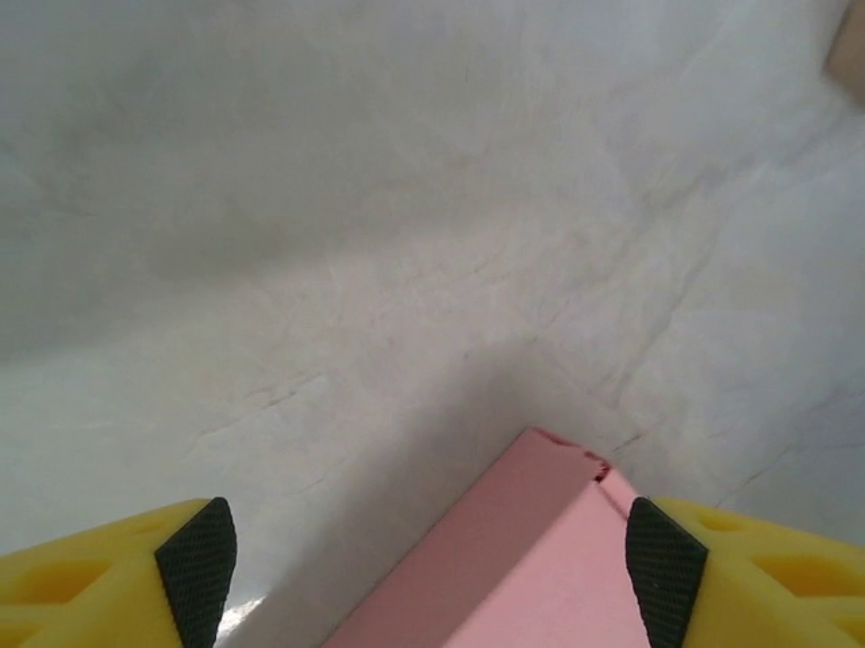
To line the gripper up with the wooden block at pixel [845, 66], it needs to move 15.6 cm right.
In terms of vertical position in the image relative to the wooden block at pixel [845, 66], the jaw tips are further down.
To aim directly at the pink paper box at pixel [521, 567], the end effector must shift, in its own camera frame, down.
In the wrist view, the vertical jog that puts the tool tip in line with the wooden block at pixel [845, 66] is 7.3 cm up.
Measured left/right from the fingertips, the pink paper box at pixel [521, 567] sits 2.4 cm right.
